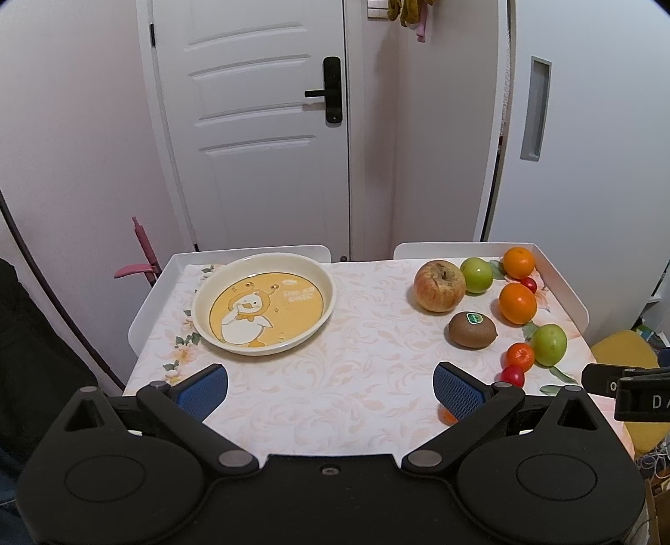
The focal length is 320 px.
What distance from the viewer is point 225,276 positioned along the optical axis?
472 millimetres

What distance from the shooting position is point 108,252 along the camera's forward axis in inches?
33.97

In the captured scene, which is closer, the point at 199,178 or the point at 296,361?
the point at 296,361

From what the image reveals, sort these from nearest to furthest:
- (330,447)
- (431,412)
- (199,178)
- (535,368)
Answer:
(330,447), (431,412), (535,368), (199,178)

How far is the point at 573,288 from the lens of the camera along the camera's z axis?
2.274ft

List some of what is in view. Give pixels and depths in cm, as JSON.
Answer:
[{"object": "white door", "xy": [257, 124], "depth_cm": 116.6}, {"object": "kiwi", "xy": [471, 330], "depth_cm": 35.9}, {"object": "large apple", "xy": [439, 285], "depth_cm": 39.5}]

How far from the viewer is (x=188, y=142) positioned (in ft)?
3.874

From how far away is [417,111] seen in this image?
2.839 feet

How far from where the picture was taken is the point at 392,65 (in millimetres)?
1034

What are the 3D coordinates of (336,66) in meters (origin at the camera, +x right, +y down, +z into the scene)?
(0.008, -0.775, 1.025)

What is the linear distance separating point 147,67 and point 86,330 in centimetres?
103.2

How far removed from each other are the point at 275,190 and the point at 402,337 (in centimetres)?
109.6

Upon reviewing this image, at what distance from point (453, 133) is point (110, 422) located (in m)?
0.738

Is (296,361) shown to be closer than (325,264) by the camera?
Yes

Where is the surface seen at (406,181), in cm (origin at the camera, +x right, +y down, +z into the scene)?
(25.6, -33.2, 111.0)

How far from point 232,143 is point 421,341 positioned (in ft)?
3.781

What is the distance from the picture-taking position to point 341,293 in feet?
1.530

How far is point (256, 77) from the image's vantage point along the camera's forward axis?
3.446 ft
